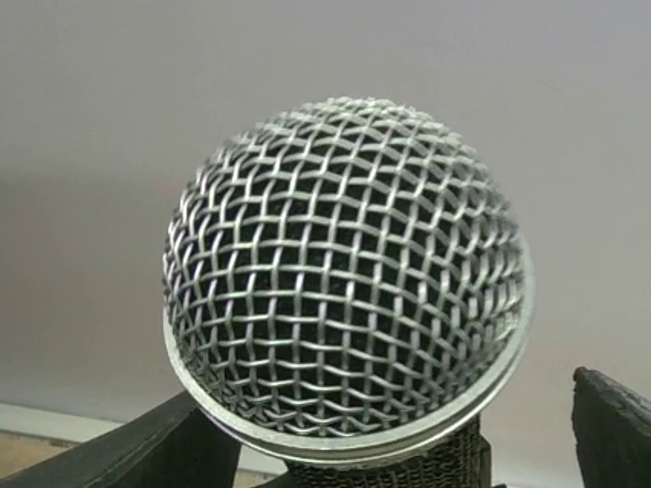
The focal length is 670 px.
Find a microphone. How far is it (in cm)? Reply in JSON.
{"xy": [350, 283], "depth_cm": 7.9}
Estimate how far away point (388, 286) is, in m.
0.079
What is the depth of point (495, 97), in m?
0.270
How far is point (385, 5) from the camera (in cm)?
24.4
